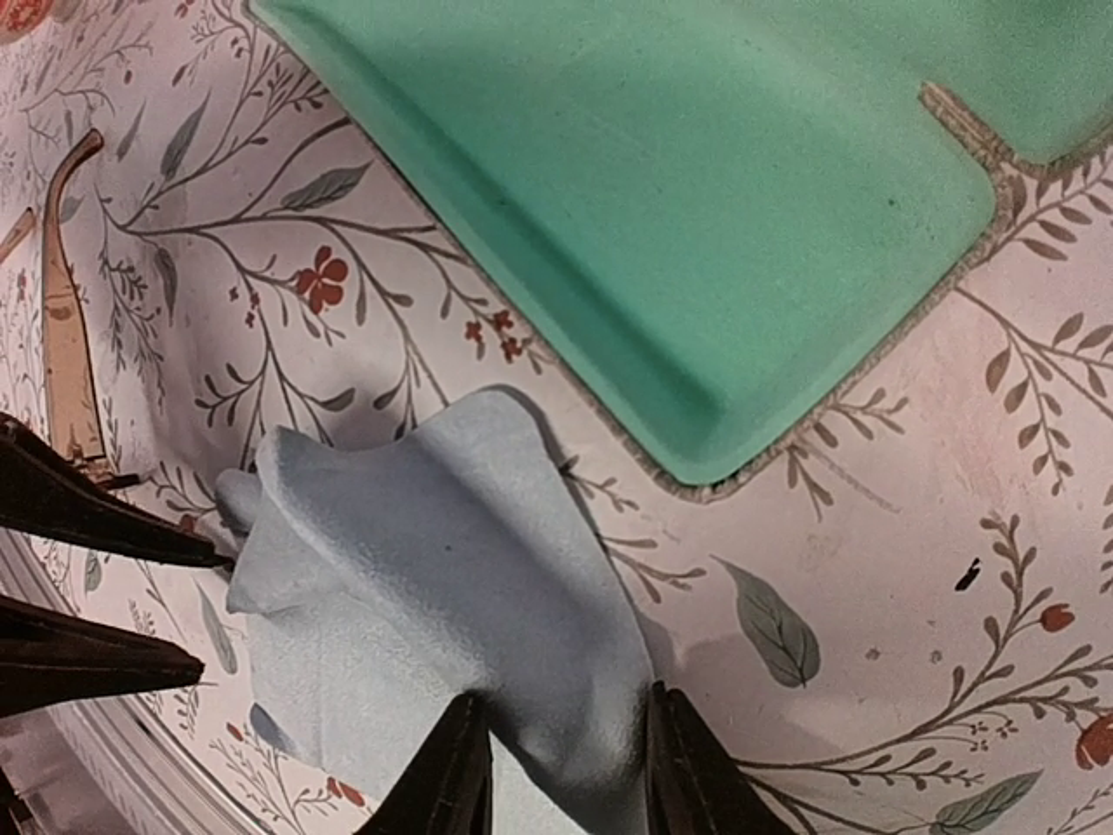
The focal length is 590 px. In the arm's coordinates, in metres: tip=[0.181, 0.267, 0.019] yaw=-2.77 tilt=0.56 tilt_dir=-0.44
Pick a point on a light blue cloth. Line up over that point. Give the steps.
Light blue cloth: pixel (423, 569)
Spot straight below the gripper: (567, 717)
Gap right in the picture ~ -0.023 m
Gap up in the picture ~ 0.027 m
Picture right, in the arm's axes = (cos(yaw), sin(yaw)) = (cos(-2.77), sin(-2.77)) = (-0.932, -0.363)
Picture up, in the arm's axes = (-sin(yaw), cos(yaw)) = (0.363, -0.932)
Move = gap right * picture right + gap up * picture up = -0.023 * (-0.932, -0.363) + 0.027 * (0.363, -0.932) = (0.031, -0.017) m
Target = tip + move = (0.181, 0.267) + (0.031, -0.017) = (0.212, 0.250) m
Length of the move = sqrt(0.031**2 + (-0.017)**2) = 0.035 m
Lined up to begin with (within 0.02 m)? 0.035 >= 0.02, so no
